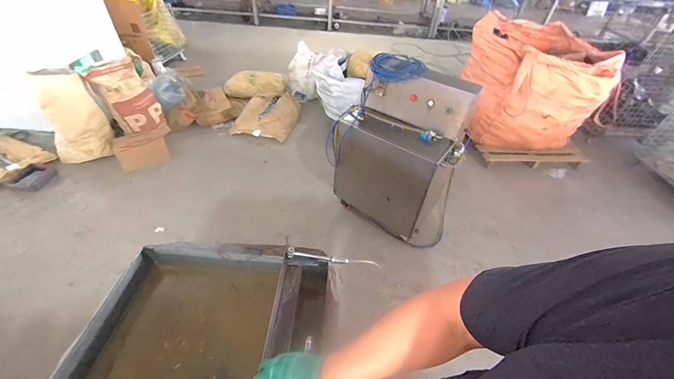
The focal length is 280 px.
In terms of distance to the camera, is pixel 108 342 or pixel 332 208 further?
pixel 332 208

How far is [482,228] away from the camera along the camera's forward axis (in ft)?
6.61

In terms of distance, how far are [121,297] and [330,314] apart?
590mm

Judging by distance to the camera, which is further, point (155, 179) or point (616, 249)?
point (155, 179)

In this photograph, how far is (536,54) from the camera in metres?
2.10

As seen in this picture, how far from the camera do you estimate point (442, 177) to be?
2052 mm

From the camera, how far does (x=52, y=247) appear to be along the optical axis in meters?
1.78

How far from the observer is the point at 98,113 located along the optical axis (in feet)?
7.20

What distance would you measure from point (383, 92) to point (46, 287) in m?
2.18

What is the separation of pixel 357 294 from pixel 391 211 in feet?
1.83

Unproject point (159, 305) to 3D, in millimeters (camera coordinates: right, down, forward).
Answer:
(-532, 348, 853)

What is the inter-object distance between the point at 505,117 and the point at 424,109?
127.1 centimetres

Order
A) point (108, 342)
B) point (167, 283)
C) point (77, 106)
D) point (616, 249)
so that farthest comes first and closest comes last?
point (77, 106) > point (167, 283) > point (108, 342) > point (616, 249)

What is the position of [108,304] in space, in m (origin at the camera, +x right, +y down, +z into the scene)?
(-0.608, 0.306, 0.754)

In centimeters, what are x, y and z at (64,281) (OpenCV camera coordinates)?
(-154.8, 52.5, 161.2)

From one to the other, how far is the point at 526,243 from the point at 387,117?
4.353ft

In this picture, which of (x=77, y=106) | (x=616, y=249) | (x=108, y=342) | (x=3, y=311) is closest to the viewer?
(x=616, y=249)

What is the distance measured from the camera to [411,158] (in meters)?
1.50

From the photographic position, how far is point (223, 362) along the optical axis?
0.81 metres

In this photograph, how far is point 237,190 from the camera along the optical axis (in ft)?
7.71

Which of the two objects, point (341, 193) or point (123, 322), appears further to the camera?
point (341, 193)

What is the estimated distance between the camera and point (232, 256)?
0.85m

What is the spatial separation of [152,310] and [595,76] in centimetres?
296.8
